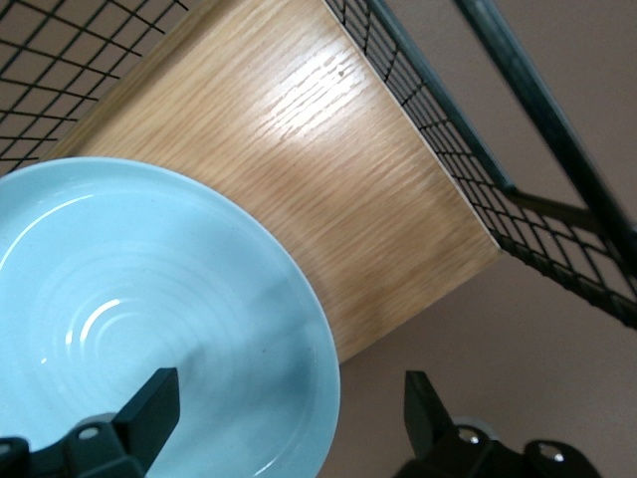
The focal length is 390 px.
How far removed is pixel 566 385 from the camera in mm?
333

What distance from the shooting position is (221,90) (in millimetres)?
151

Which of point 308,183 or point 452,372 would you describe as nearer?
point 308,183

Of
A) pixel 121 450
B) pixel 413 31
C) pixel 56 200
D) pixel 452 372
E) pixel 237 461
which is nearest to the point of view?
pixel 121 450

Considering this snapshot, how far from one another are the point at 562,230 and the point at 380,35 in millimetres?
219

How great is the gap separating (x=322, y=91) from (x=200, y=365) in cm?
13.0

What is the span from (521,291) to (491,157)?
24.2 centimetres

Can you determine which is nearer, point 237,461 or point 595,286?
point 595,286

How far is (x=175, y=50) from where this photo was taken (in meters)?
0.148

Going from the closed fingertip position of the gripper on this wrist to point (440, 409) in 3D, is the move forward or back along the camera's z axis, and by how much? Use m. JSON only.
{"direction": "back", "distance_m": 0.046}

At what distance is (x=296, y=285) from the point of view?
160 mm

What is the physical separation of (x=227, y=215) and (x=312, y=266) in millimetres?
41

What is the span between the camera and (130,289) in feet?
0.557

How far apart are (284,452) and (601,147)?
0.307 metres

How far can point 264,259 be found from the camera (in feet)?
0.524

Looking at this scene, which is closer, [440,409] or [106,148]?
[440,409]

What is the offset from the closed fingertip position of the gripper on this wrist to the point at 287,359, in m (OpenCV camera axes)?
(-0.004, -0.007, 0.007)

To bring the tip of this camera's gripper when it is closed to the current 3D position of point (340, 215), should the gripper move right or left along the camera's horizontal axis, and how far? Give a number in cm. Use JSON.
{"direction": "right", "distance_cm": 1.9}

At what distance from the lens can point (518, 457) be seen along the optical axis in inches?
4.00

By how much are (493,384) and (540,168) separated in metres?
0.189

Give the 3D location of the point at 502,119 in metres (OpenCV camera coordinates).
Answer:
(0.138, -0.093, 0.292)

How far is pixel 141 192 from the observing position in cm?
15.6

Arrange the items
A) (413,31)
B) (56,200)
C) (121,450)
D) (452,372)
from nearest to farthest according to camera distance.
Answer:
(121,450) → (56,200) → (413,31) → (452,372)

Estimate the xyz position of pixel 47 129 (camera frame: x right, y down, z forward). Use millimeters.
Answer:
(-229, -93, 319)

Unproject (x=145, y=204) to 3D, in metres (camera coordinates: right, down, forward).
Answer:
(-0.072, -0.015, 0.158)

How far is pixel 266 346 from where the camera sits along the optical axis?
170mm

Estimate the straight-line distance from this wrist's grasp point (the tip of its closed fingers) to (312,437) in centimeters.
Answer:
3.1
